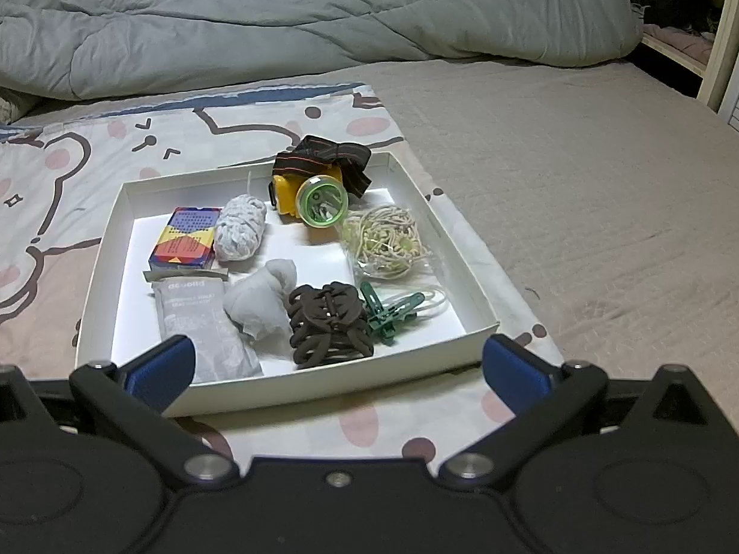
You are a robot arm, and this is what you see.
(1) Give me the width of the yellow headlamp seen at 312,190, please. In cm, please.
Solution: ~10.3 cm
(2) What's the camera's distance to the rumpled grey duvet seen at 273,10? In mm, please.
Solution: ~796 mm
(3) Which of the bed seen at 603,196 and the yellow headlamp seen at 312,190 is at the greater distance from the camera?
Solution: the bed
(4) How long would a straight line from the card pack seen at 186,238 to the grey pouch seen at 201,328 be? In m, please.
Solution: ~0.121 m
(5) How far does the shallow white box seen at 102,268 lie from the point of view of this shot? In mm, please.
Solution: ~367 mm
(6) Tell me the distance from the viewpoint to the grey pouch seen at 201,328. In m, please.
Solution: ~0.340 m
